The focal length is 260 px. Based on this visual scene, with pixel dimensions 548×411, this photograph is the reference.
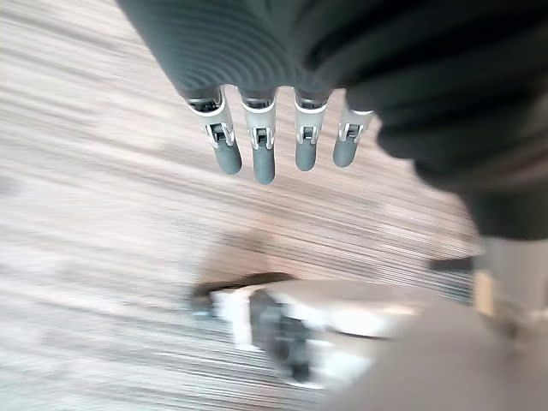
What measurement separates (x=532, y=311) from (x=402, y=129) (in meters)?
0.084

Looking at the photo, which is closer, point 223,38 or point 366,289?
point 223,38

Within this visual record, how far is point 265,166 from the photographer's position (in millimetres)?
155

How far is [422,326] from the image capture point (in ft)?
0.374

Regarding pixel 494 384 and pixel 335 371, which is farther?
pixel 335 371

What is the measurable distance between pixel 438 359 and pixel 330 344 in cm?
6.1

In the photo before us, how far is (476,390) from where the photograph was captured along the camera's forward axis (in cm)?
8.1

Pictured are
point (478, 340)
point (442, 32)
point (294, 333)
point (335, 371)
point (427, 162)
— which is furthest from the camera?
point (294, 333)

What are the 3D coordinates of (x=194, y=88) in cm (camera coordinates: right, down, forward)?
(-2.7, -3.9, 8.1)

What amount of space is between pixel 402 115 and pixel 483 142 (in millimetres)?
18

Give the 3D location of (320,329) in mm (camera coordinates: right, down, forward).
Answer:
(23, 68, 151)

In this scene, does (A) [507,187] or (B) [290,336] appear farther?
(B) [290,336]

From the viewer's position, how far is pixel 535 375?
0.079m

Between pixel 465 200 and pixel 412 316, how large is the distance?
0.241 ft

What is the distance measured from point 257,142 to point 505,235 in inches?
4.49

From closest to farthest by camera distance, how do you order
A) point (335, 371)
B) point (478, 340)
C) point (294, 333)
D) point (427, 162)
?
point (427, 162)
point (478, 340)
point (335, 371)
point (294, 333)

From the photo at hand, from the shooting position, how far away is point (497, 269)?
0.087 metres

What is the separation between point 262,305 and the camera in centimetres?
20.8

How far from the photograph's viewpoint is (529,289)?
8.6 centimetres

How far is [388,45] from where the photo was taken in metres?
0.048

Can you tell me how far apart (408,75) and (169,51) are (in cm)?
5.7

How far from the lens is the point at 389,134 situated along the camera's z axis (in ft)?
0.236

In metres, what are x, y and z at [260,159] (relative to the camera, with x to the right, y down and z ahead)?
(-0.012, -0.031, 0.152)
